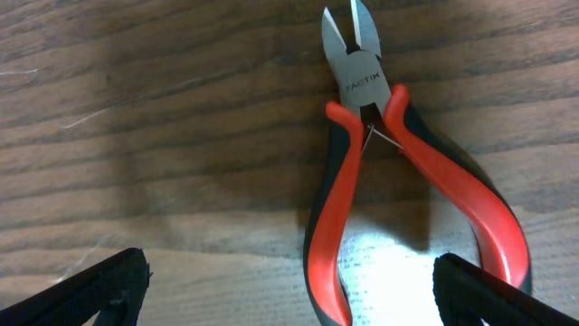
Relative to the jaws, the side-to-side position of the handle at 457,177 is 49 mm right.
